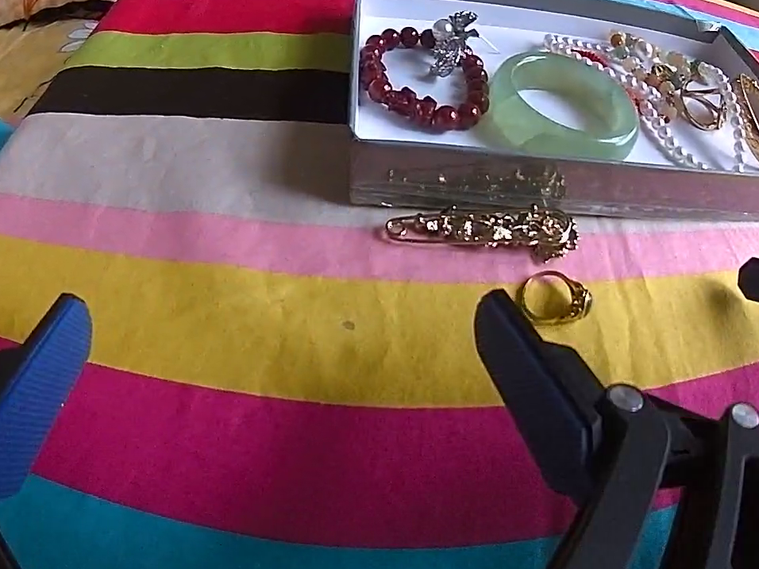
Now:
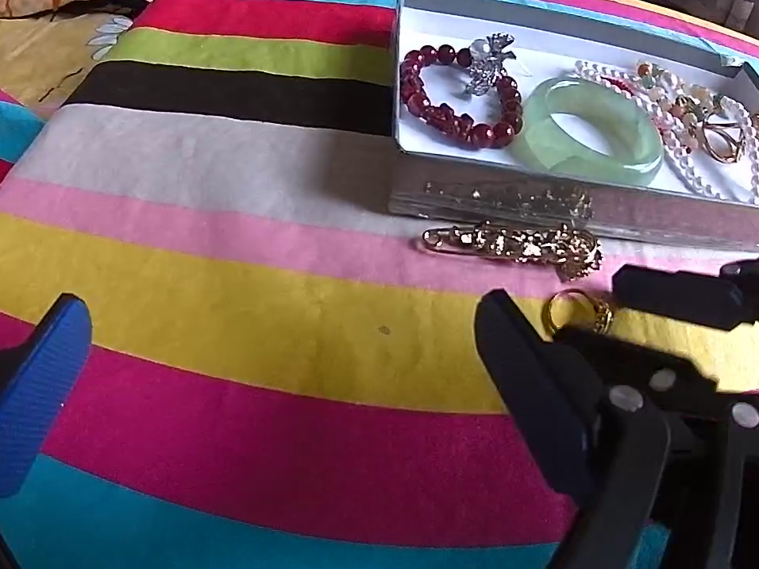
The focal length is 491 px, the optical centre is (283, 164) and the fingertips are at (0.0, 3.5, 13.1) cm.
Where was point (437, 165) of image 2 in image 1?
[399, 152]
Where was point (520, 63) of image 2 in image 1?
[485, 40]
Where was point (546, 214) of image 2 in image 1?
[516, 195]
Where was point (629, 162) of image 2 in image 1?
[603, 135]
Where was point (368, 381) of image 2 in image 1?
[333, 379]
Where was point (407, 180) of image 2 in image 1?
[369, 169]
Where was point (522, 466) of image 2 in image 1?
[500, 461]
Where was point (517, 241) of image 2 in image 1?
[486, 224]
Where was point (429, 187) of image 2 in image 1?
[392, 175]
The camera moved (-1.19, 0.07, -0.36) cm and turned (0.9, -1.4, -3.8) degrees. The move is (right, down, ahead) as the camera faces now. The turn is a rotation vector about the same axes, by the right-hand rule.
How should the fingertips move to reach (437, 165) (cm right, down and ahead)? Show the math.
Same point in image 1: (399, 152)
Lens distortion: too large to triangulate
Estimated depth ≈ 16.9 cm
Right of the camera ≈ 5.5 cm
Down from the camera ≈ 0.1 cm
From the fingertips = (right, down, depth) − fingertips = (5.5, 0.1, 16.9) − (0.0, 3.5, 13.1) = (5.5, -3.4, 3.8) cm
Between the fingers? no
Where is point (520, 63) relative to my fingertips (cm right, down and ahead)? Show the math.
Same point in image 1: (485, 40)
Lens distortion: too large to triangulate
Estimated depth ≈ 27.8 cm
Right of the camera ≈ 14.8 cm
Down from the camera ≈ -6.3 cm
From the fingertips = (right, down, depth) − fingertips = (14.8, -6.3, 27.8) − (0.0, 3.5, 13.1) = (14.8, -9.8, 14.7) cm
Between the fingers? no
